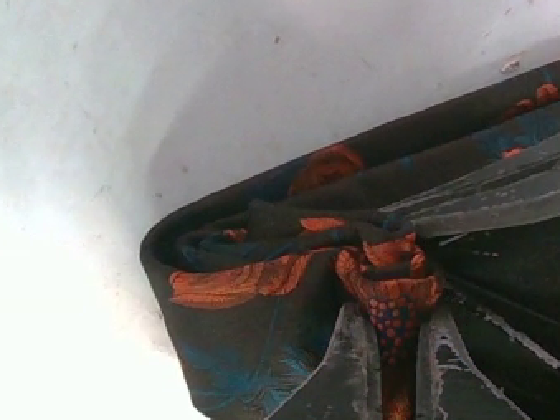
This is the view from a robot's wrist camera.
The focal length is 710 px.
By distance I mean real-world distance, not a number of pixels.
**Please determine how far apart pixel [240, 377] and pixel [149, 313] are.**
Close to 0.036 meters.

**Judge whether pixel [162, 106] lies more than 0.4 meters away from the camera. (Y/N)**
N.

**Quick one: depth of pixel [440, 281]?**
That's 0.141 meters.

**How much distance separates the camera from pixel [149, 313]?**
Looks like 0.180 meters.

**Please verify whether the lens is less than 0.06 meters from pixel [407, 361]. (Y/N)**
N.

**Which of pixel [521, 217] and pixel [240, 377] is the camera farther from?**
I'd go with pixel [240, 377].

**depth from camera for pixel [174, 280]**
0.158 meters from the camera.

